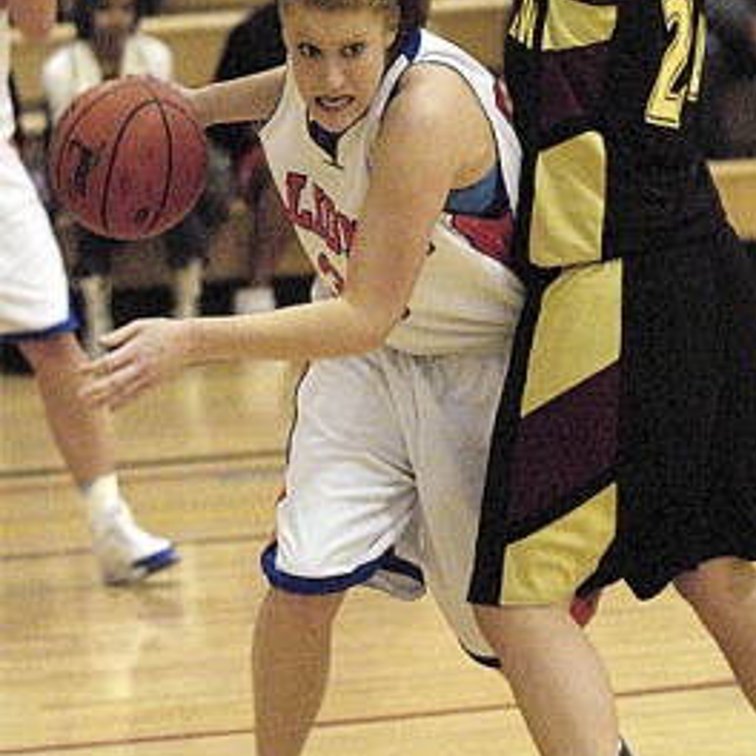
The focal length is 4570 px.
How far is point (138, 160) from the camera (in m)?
6.17
